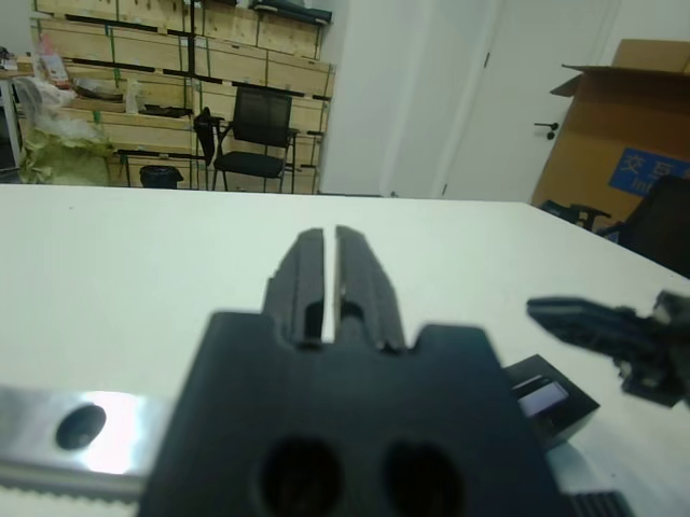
- 3D distance between the point at <259, 246> and the box at pixel <550, 397>: 0.37 m
- the point at <336, 113> depth: 2.72 m
- sensor-to-box at pixel <550, 397> distance: 0.23 m
- greater camera distance (the point at <36, 374>, the point at <259, 246>): the point at <259, 246>
